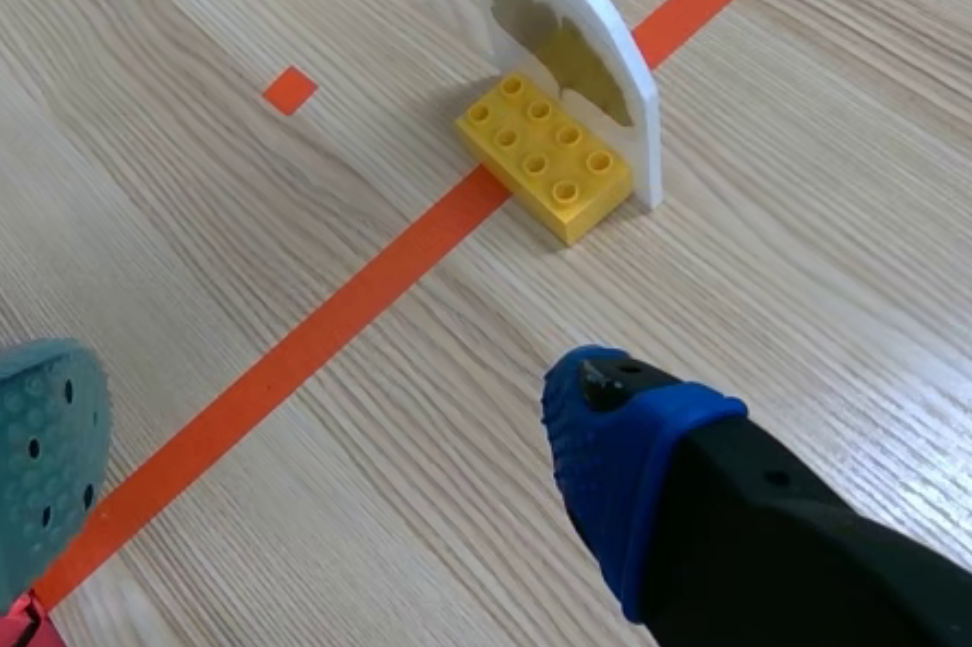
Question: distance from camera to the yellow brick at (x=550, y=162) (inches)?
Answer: I'd say 12 in.

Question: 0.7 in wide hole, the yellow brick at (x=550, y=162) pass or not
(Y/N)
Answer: N.

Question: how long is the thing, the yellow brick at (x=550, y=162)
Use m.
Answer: I'd put the yellow brick at (x=550, y=162) at 0.07 m.

